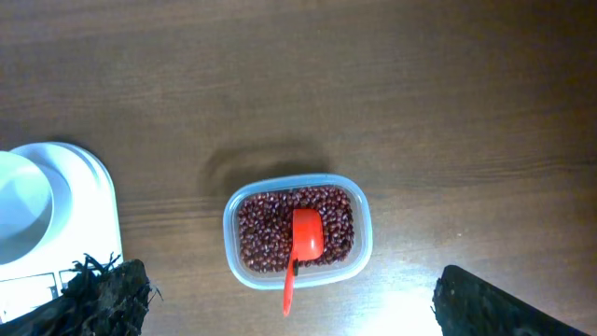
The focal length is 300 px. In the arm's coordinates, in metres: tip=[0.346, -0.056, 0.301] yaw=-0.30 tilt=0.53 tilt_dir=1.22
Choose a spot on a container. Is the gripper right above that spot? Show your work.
Container: pixel (324, 274)
Spot straight below the gripper: (290, 220)
Gap right in the picture: about 0.038 m
Gap up in the picture: about -0.057 m
Picture right, in the arm's axes = (cos(yaw), sin(yaw)) = (cos(-0.30), sin(-0.30)) = (0.955, -0.296)
Picture up, in the arm's axes = (-sin(yaw), cos(yaw)) = (0.296, 0.955)
Move = gap right * picture right + gap up * picture up = 0.038 * (0.955, -0.296) + (-0.057) * (0.296, 0.955) = (0.019, -0.066) m
Target = tip + move = (0.346, -0.056) + (0.019, -0.066) = (0.365, -0.122) m
Length of the move = sqrt(0.019^2 + (-0.066)^2) = 0.069 m
Lined up (within 0.02 m)? 0.069 >= 0.02, so no
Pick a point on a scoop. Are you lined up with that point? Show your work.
Scoop: pixel (308, 227)
Spot straight below the gripper: (290, 220)
Gap right in the picture: about 0.019 m
Gap up in the picture: about -0.005 m
Picture right, in the arm's axes = (cos(yaw), sin(yaw)) = (cos(-0.30), sin(-0.30)) = (0.955, -0.296)
Picture up, in the arm's axes = (-sin(yaw), cos(yaw)) = (0.296, 0.955)
Move = gap right * picture right + gap up * picture up = 0.019 * (0.955, -0.296) + (-0.005) * (0.296, 0.955) = (0.017, -0.010) m
Target = tip + move = (0.346, -0.056) + (0.017, -0.010) = (0.363, -0.066) m
Length of the move = sqrt(0.017^2 + (-0.010)^2) = 0.01972 m
Lined up (within 0.02 m)? 0.01972 < 0.02, so yes
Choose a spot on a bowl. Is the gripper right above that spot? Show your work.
Bowl: pixel (25, 189)
Spot straight below the gripper: (290, 220)
Gap right in the picture: about -0.318 m
Gap up in the picture: about 0.033 m
Picture right, in the arm's axes = (cos(yaw), sin(yaw)) = (cos(-0.30), sin(-0.30)) = (0.955, -0.296)
Picture up, in the arm's axes = (-sin(yaw), cos(yaw)) = (0.296, 0.955)
Move = gap right * picture right + gap up * picture up = -0.318 * (0.955, -0.296) + 0.033 * (0.296, 0.955) = (-0.294, 0.126) m
Target = tip + move = (0.346, -0.056) + (-0.294, 0.126) = (0.052, 0.070) m
Length of the move = sqrt((-0.294)^2 + 0.126^2) = 0.320 m
Lined up (within 0.02 m)? 0.320 >= 0.02, so no
